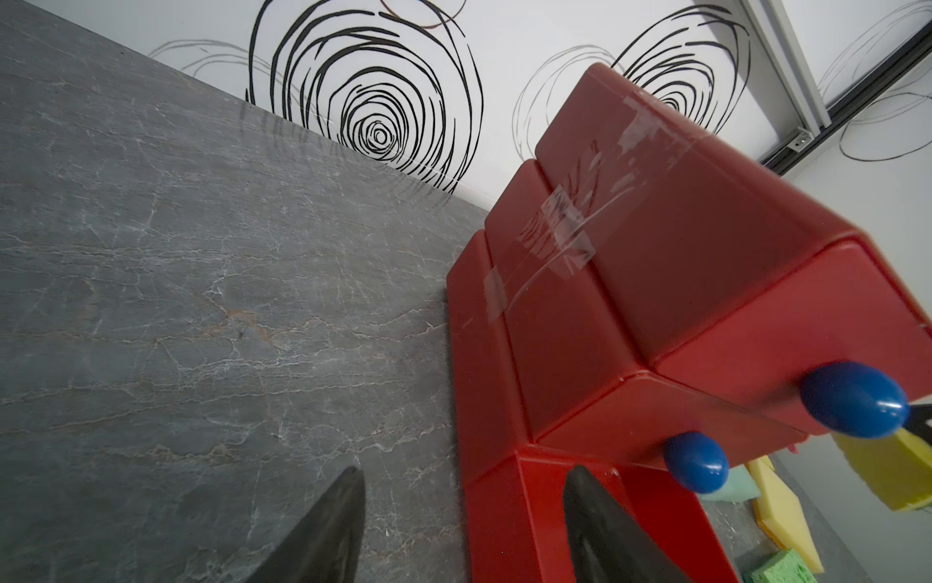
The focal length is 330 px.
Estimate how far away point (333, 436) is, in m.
0.20
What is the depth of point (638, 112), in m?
0.18
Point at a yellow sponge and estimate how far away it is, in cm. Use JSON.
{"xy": [778, 508], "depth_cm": 42.5}
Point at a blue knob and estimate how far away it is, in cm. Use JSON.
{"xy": [694, 456], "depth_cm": 17.9}
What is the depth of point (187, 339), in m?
0.19
